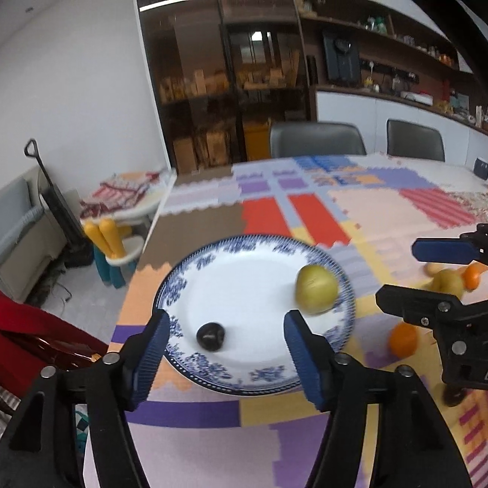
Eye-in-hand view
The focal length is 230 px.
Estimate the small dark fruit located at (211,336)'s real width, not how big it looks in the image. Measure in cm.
2.6 centimeters
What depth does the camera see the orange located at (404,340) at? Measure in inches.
6.0 inches
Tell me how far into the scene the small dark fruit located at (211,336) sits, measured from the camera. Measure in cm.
19.7 centimeters
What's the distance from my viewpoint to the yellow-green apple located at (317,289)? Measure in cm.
19.5 centimeters
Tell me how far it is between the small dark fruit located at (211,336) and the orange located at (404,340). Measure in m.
0.180 meters
